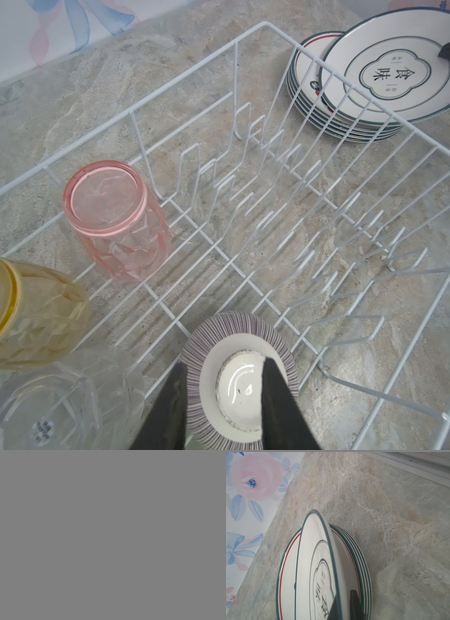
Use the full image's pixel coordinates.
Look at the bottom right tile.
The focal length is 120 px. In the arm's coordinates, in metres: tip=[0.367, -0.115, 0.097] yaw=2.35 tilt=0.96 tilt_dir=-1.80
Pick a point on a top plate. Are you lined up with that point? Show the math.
Top plate: at (317, 570)
Spot straight below the gripper: (382, 585)
Gap right in the picture ≈ -0.070 m
Gap up in the picture ≈ 0.019 m
Picture right, in the arm's axes = (cos(yaw), sin(yaw)) = (cos(2.35), sin(2.35)) = (-0.703, 0.711)
Picture up, in the arm's axes = (-sin(yaw), cos(yaw)) = (-0.711, -0.703)
Move = gap right * picture right + gap up * picture up = -0.070 * (-0.703, 0.711) + 0.019 * (-0.711, -0.703) = (0.036, -0.063) m
Target = tip + move = (0.367, -0.115) + (0.036, -0.063) = (0.403, -0.178) m
Distance to move = sqrt(0.036^2 + (-0.063)^2) = 0.073 m
Lined up (within 0.02 m)? 0.073 >= 0.02, so no
